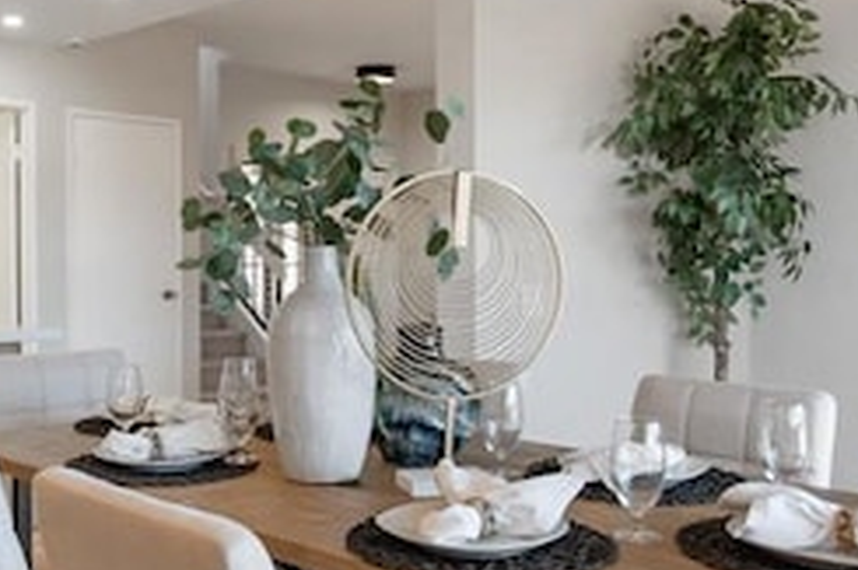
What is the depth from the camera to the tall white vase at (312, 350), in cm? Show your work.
Edge pixels: (320, 244), (320, 485)
Actual size across the line of sight ≈ 40.0 cm
Size in the image = 485 - 244 = 241 px
Focal length ≈ 1090 px
Depth = focal length · actual size / size in the image = 1090 · 40.0 / 241 = 180.9 cm
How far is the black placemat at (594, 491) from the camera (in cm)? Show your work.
Edge pixels: (524, 473), (744, 480)
Actual size across the line of sight ≈ 36.1 cm
Size in the image = √((744 - 524)² + (480 - 473)²) = 220 px
Depth = focal length · actual size / size in the image = 1090 · 36.1 / 220 = 178.9 cm
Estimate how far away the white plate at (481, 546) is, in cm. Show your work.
Edge pixels: (375, 514), (555, 542)
Actual size across the line of sight ≈ 23.9 cm
Size in the image = √((555 - 375)² + (542 - 514)²) = 182 px
Depth = focal length · actual size / size in the image = 1090 · 23.9 / 182 = 143.1 cm
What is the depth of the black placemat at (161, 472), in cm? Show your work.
Edge pixels: (65, 466), (257, 468)
Actual size across the line of sight ≈ 33.9 cm
Size in the image = √((257 - 65)² + (468 - 466)²) = 192 px
Depth = focal length · actual size / size in the image = 1090 · 33.9 / 192 = 192.5 cm
